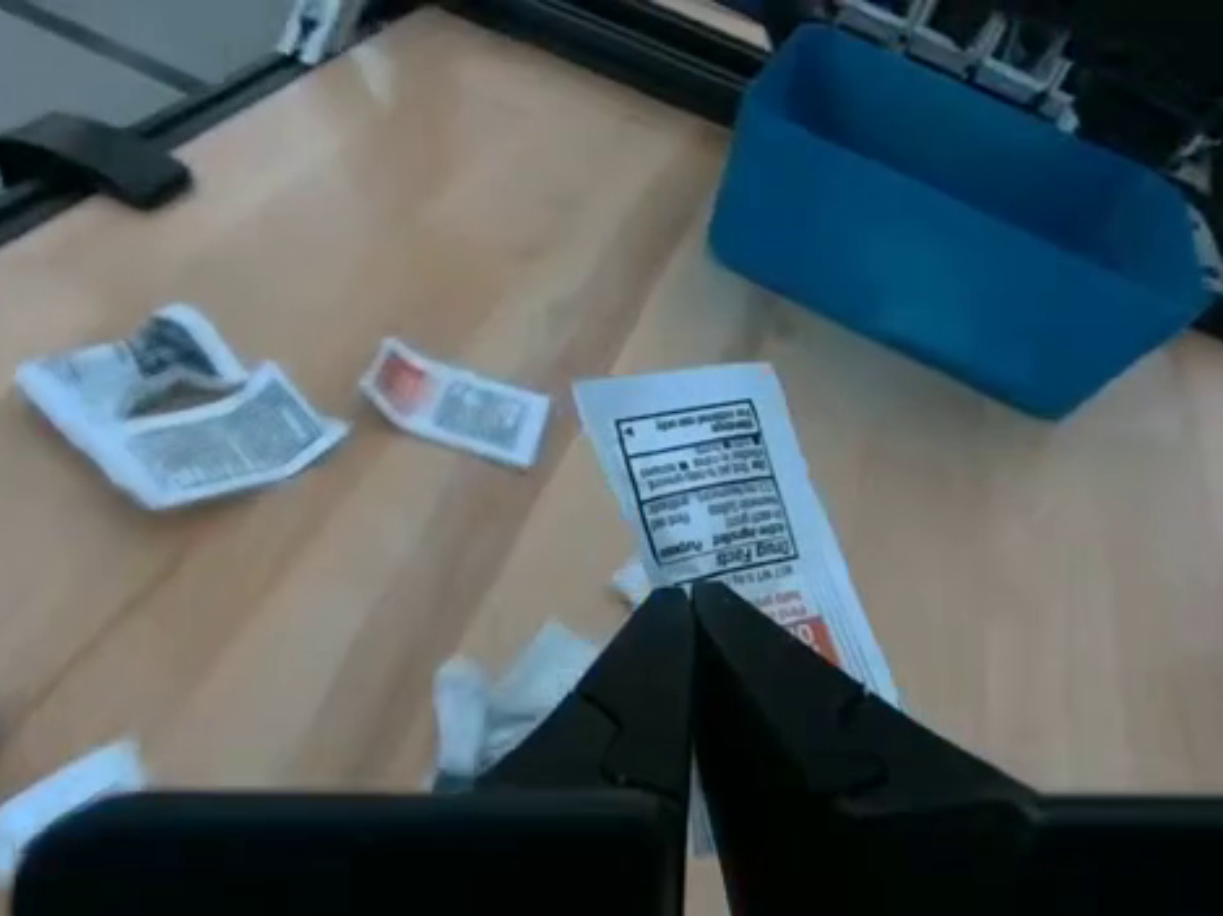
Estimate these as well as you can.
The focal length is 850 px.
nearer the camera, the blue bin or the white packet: The white packet.
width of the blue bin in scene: 17 cm.
